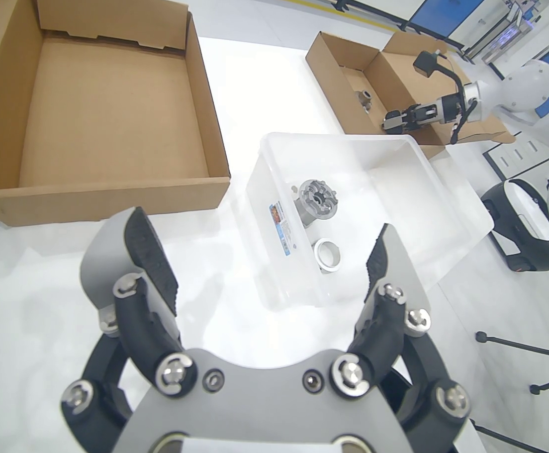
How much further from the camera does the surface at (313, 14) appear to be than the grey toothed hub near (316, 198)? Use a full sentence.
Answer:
Measured from the camera, the surface at (313, 14) sits behind the grey toothed hub near (316, 198) by 137.8 cm.
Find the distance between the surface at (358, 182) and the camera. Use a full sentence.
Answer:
From the look of it, the surface at (358, 182) is 45.5 cm from the camera.
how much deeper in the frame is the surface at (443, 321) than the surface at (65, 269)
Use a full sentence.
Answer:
The camera's distance to the surface at (443, 321) is greater than its distance to the surface at (65, 269) by 96.8 cm.
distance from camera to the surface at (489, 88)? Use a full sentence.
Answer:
The camera is separated from the surface at (489, 88) by 40.6 cm.
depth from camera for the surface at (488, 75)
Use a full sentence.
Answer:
The surface at (488, 75) has a depth from the camera of 314.1 cm.
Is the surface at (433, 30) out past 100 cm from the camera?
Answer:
Yes
